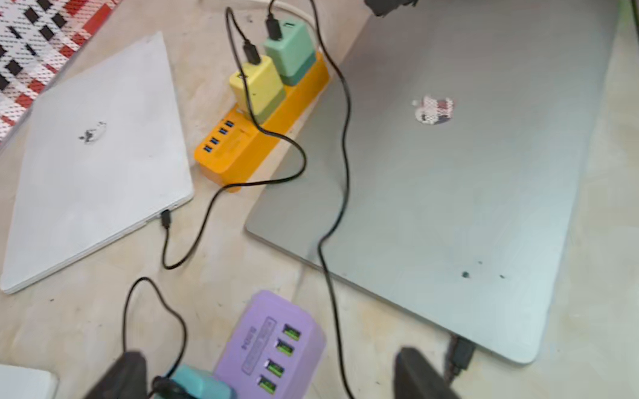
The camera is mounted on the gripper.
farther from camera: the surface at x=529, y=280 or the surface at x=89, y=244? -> The surface at x=89, y=244
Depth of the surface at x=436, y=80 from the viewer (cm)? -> 36.5 cm
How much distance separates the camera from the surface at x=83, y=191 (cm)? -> 40.6 cm
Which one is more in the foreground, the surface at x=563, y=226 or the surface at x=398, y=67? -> The surface at x=563, y=226
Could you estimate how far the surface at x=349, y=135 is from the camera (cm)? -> 35.9 cm
